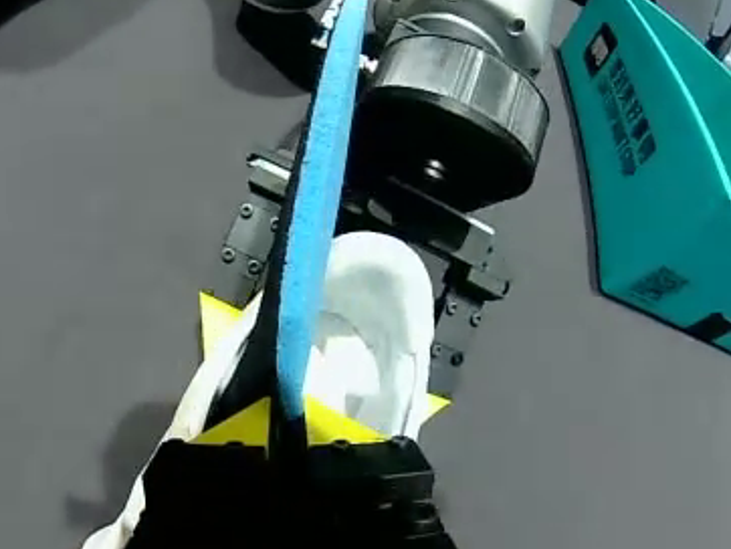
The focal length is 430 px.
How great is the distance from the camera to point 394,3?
0.18 m

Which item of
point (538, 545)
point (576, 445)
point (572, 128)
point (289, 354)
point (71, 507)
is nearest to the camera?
point (289, 354)

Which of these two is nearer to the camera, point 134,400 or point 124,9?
point 134,400

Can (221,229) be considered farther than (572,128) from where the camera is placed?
No

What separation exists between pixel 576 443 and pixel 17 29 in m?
0.60

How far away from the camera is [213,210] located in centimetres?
24.9

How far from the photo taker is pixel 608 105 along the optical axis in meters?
0.35

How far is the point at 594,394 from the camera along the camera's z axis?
274mm

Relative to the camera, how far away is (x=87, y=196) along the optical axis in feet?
0.74

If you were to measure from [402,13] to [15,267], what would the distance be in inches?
10.38

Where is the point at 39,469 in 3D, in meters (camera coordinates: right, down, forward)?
(-0.162, 0.108, 0.158)

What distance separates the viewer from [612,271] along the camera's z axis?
0.30m

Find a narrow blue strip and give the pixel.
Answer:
(307, 204)

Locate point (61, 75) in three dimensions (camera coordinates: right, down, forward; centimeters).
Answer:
(-24.3, -16.3, 25.8)

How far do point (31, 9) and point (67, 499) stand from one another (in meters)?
0.46

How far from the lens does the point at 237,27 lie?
0.33m

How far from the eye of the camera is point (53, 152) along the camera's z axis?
0.23 metres

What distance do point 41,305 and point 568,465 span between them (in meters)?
0.34
